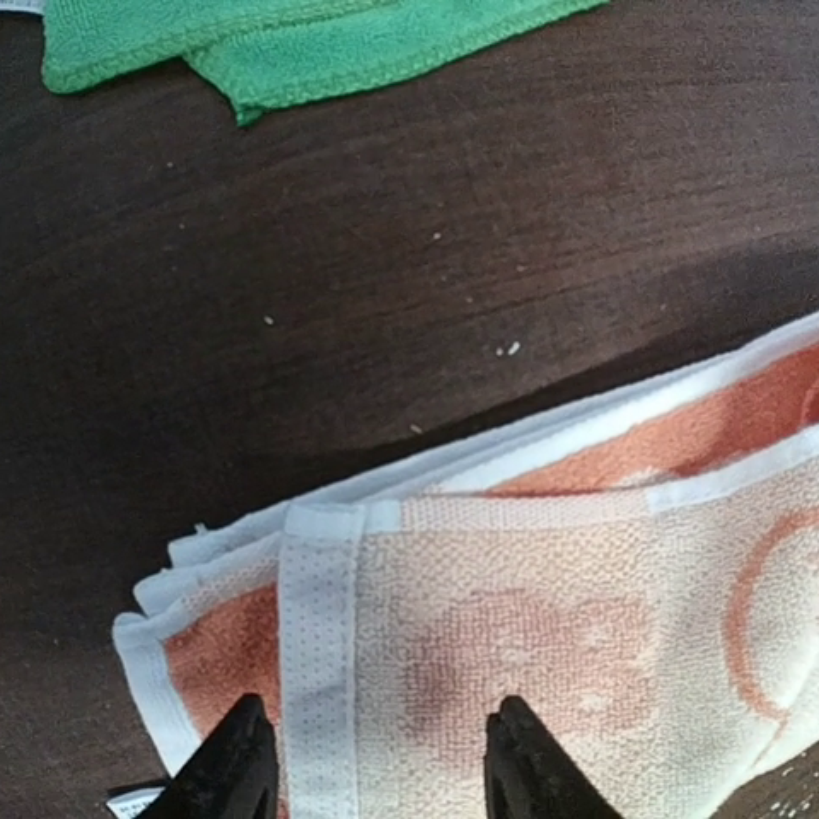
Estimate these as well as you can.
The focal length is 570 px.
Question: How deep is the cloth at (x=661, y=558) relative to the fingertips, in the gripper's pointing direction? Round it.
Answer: 3 cm

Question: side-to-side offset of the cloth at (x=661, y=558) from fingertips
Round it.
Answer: 6 cm to the right

